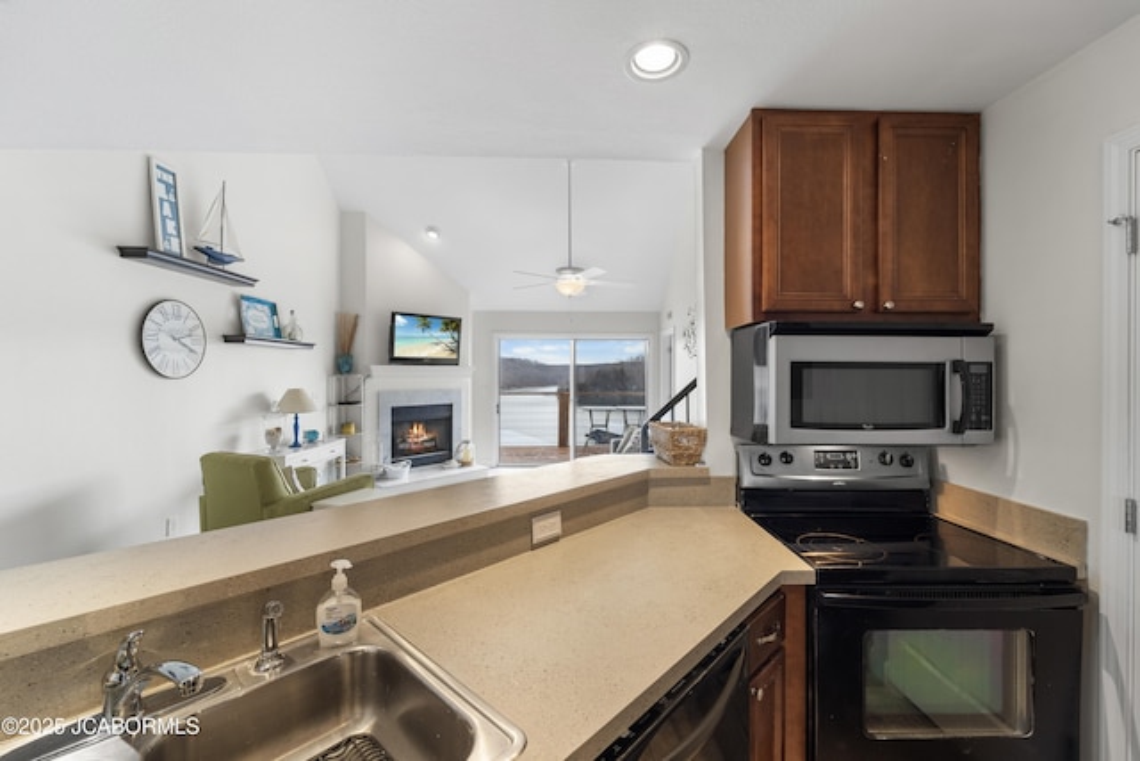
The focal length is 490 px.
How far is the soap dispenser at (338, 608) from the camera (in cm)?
92.6
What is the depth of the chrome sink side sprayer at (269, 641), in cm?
86.2
